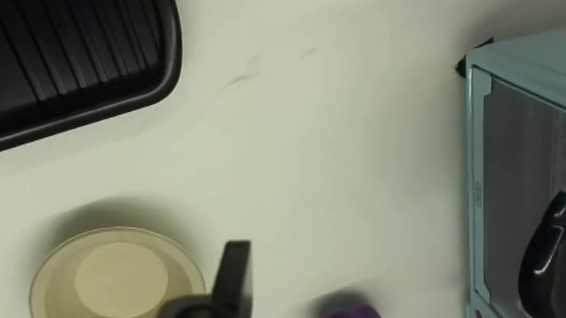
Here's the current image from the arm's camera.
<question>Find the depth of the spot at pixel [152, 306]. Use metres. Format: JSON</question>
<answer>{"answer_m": 0.569}</answer>
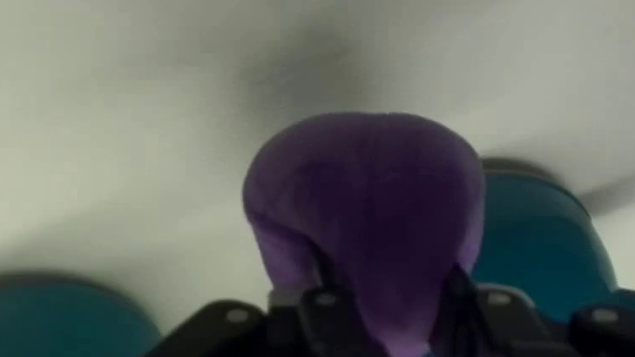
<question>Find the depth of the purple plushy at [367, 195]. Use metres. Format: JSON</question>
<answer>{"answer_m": 0.151}</answer>
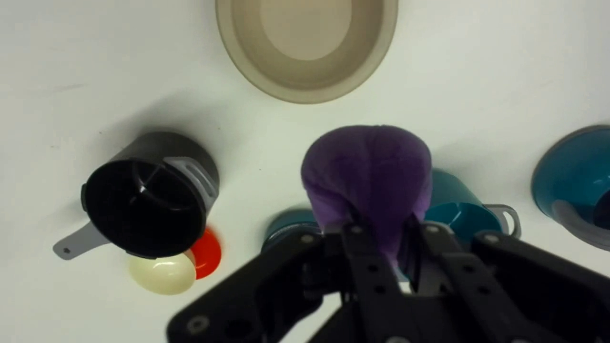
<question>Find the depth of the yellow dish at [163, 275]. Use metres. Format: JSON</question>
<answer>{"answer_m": 0.436}</answer>
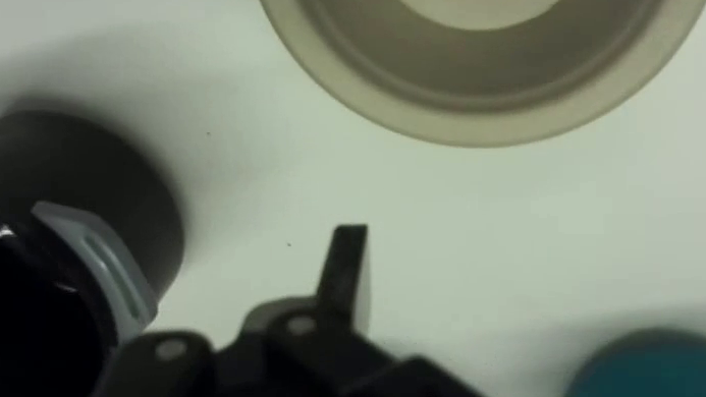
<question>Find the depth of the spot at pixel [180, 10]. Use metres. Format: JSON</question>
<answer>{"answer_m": 0.311}</answer>
